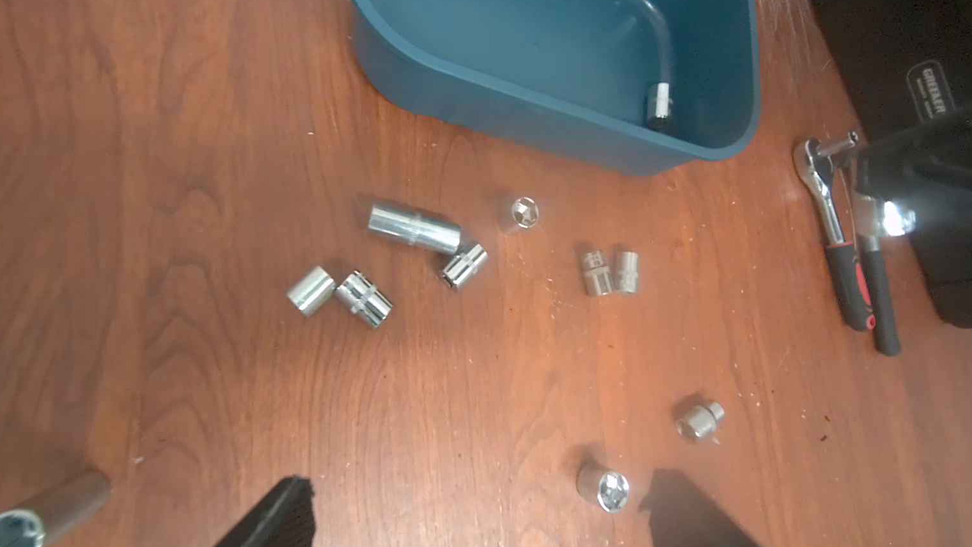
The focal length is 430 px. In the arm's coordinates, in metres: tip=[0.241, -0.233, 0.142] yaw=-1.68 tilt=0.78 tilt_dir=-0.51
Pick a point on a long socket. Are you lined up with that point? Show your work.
Long socket: pixel (33, 519)
Where the gripper would land if it went straight down: (390, 405)
Gap right in the image ≈ -0.116 m
Gap up in the image ≈ -0.022 m
Image right, in the arm's axes = (cos(yaw), sin(yaw)) = (cos(-1.68), sin(-1.68)) = (-0.109, -0.994)
Image up, in the arm's axes = (-sin(yaw), cos(yaw)) = (0.994, -0.109)
Move = gap right × image right + gap up × image up = -0.116 × (-0.109, -0.994) + (-0.022) × (0.994, -0.109) = (-0.009, 0.118) m
New position = tip + move = (0.241, -0.233) + (-0.009, 0.118) = (0.232, -0.115) m
Length of the move = √((-0.009)² + 0.118²) = 0.118 m
Lined up (within 0.02 m)? 0.118 ≥ 0.02, so no
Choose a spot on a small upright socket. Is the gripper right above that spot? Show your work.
Small upright socket: pixel (605, 488)
Where the gripper would land if it went straight down: (390, 405)
Gap right in the image ≈ 0.115 m
Gap up in the image ≈ -0.044 m
Image right, in the arm's axes = (cos(yaw), sin(yaw)) = (cos(-1.68), sin(-1.68)) = (-0.109, -0.994)
Image up, in the arm's axes = (-sin(yaw), cos(yaw)) = (0.994, -0.109)
Move = gap right × image right + gap up × image up = 0.115 × (-0.109, -0.994) + (-0.044) × (0.994, -0.109) = (-0.056, -0.110) m
New position = tip + move = (0.241, -0.233) + (-0.056, -0.110) = (0.185, -0.343) m
Length of the move = √((-0.056)² + (-0.110)²) = 0.123 m
Lined up (within 0.02 m)? 0.123 ≥ 0.02, so no
